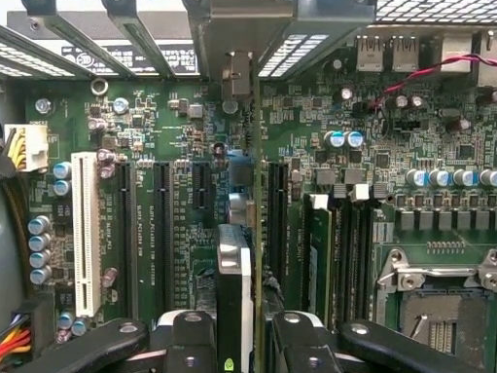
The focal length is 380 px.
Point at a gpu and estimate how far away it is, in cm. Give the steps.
Location: (234, 301)
Opposite edges: (217, 308), (253, 308)
Apparent size = 253 - 217 = 36 px
Real size ≈ 1.2 cm
Distance = focal length × real size / apparent size = 380 × 1.2 / 36 = 12.7 cm
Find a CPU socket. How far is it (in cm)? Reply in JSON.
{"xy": [436, 306], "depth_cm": 21.3}
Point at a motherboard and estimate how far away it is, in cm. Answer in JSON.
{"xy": [168, 126], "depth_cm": 20.6}
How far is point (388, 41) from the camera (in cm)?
18.7
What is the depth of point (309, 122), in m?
0.21
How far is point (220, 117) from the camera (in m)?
0.21
